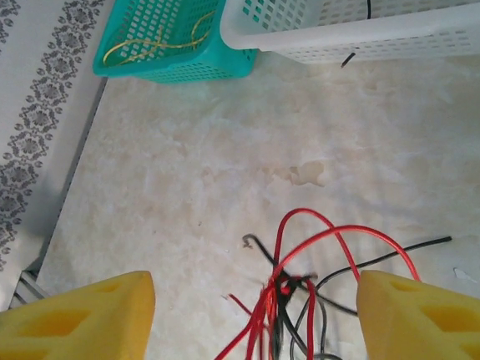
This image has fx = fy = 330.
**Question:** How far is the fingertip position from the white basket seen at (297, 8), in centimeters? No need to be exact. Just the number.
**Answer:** 36

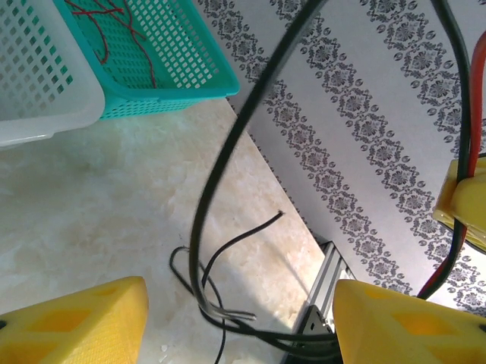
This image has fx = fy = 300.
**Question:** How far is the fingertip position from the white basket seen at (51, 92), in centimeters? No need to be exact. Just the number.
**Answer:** 27

